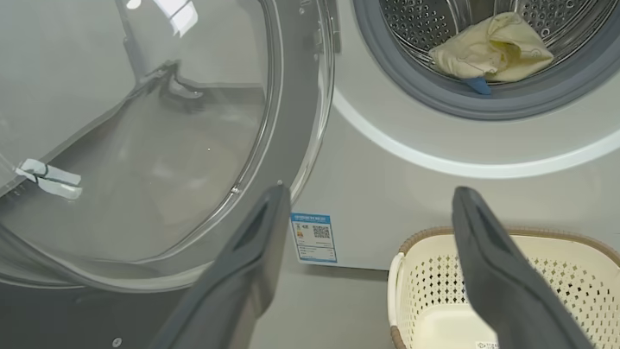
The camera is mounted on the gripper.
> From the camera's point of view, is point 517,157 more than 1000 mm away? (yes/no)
no
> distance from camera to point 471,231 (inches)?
3.4 in
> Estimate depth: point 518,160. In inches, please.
20.7 in
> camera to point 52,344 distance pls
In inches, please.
12.3 in
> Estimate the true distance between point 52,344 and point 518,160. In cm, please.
51.0 cm
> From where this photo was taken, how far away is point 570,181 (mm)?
503 mm
